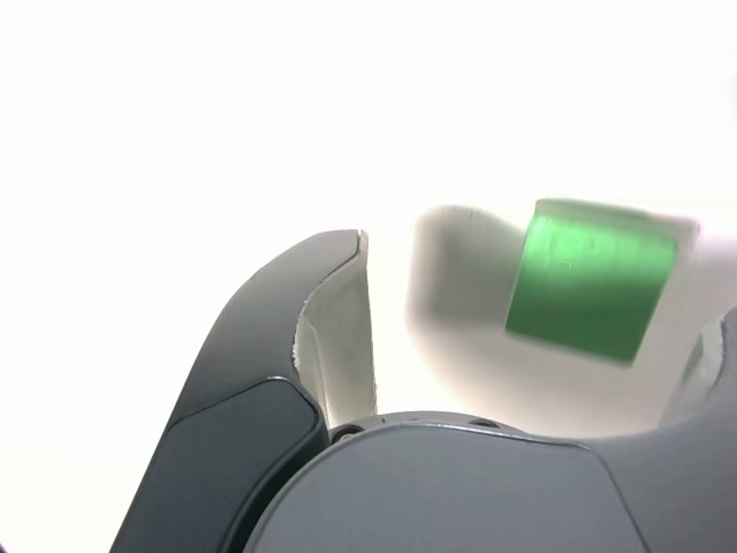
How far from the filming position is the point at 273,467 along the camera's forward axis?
0.06 m

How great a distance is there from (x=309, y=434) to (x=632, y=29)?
0.478 ft

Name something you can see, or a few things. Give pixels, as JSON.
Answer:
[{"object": "green cube", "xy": [589, 279]}]

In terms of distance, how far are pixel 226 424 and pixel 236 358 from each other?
0.043ft

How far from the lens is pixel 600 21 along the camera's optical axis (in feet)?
0.44

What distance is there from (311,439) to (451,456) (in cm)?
2.0

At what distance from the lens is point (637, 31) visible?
0.430 ft

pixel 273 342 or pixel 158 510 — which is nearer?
pixel 158 510

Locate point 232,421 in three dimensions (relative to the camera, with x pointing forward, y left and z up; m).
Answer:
(0.068, 0.020, -0.022)

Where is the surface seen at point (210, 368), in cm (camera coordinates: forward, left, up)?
(7.7, 2.7, -1.6)

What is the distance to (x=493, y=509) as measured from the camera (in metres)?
0.05

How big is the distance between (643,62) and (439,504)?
14.2cm

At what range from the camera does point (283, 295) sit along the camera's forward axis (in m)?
0.09

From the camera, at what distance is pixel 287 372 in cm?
7.5

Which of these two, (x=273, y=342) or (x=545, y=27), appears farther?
(x=545, y=27)

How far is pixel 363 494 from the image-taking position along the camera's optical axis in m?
0.05

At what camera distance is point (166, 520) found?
0.06 m

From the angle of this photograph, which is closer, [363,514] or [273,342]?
[363,514]
